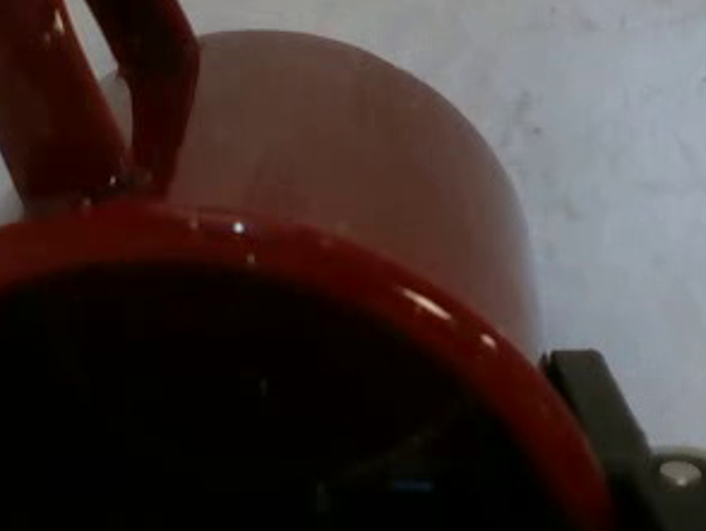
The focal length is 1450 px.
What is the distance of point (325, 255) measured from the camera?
0.428 ft

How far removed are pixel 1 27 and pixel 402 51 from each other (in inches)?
5.56

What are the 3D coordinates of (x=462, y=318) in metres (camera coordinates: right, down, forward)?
(0.010, 0.005, 0.134)

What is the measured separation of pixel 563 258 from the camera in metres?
0.264

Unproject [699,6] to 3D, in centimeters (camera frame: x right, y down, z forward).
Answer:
(6.3, -4.8, 26.8)

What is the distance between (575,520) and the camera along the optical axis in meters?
0.141

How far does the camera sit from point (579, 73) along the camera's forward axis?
0.269m

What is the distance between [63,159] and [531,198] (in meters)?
0.138

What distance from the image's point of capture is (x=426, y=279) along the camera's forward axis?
0.132 meters

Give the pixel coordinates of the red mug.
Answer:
[234, 332]

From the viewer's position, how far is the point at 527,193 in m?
0.266

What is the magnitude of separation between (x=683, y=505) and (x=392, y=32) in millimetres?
155

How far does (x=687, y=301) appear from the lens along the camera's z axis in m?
0.260

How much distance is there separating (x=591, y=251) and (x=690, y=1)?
5.0 cm

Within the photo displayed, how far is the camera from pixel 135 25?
0.600ft
